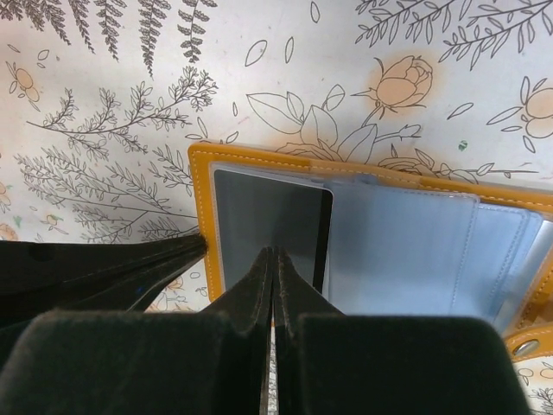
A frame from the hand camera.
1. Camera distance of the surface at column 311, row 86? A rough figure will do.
5 inches
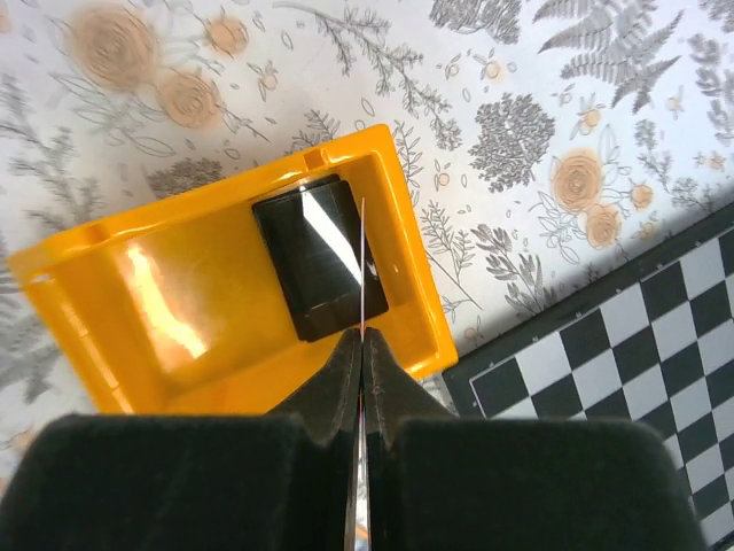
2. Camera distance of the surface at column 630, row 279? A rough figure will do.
12 inches
